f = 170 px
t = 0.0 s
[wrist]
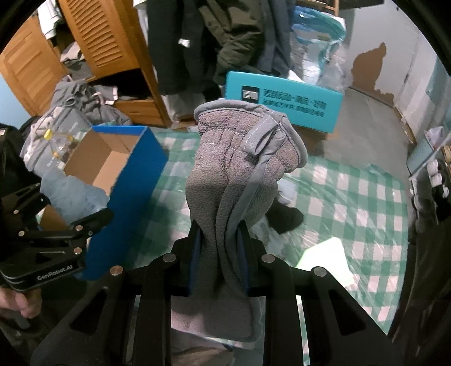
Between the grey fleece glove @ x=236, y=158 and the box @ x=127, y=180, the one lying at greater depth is the box.
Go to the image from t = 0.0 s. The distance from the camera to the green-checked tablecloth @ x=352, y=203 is twenty-nine centimetres.
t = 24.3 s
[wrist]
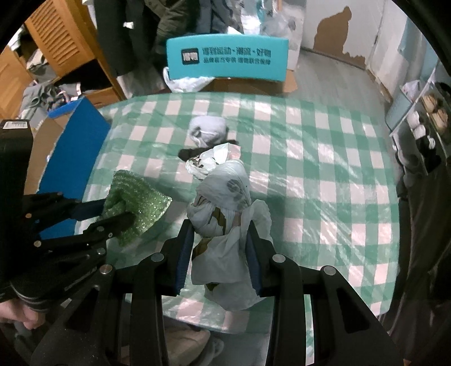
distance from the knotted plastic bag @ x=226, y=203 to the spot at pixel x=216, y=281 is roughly five centimetres
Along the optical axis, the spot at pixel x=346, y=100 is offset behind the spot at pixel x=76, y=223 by fifty-three centimetres.
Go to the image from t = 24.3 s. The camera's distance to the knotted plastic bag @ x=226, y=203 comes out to eleven centimetres.
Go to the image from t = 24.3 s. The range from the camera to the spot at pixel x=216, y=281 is nine centimetres.
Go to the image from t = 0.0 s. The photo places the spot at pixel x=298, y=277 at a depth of seven centimetres.
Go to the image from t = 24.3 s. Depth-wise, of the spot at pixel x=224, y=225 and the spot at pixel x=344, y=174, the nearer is the spot at pixel x=224, y=225.
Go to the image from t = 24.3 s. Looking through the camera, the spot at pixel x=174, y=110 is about thirty-three centimetres away.
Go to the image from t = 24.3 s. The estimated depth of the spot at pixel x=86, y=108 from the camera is twenty-five centimetres.
